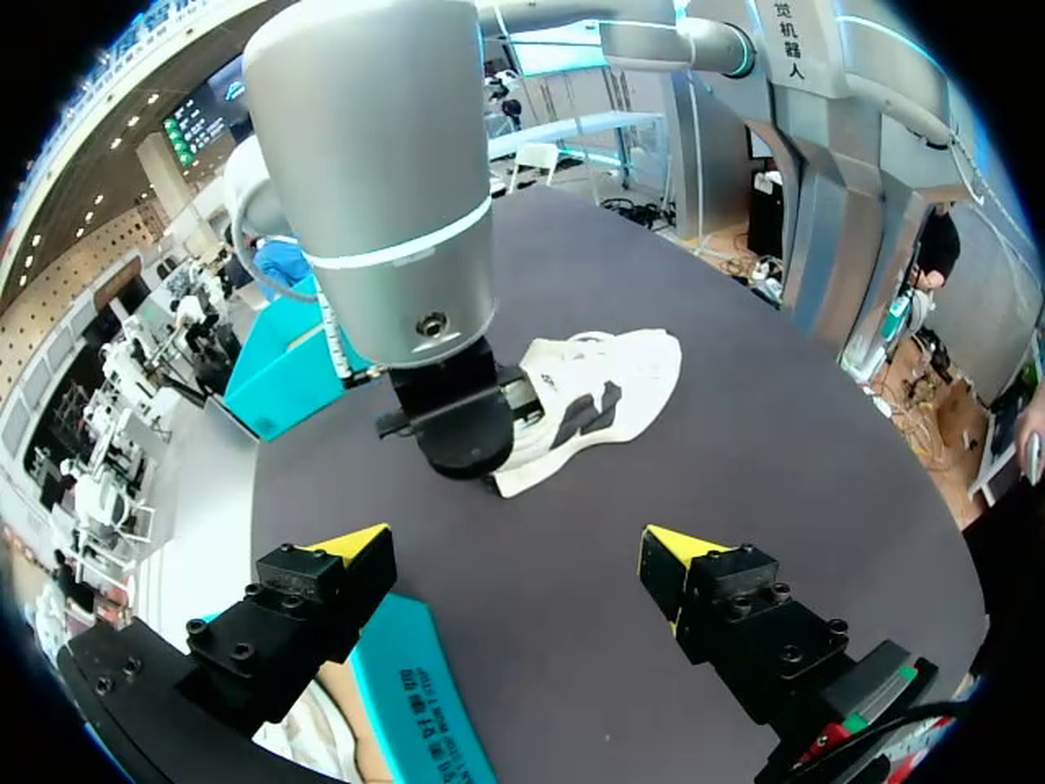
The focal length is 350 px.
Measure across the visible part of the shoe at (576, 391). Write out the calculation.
Physical size ~ 12.4 cm
Endpoints: (552, 341), (601, 443)
Size in the image = sqrt((601 - 552)**2 + (443 - 341)**2) = 113 px
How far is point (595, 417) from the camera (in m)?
0.355
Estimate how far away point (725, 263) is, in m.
1.719
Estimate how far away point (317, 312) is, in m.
0.799
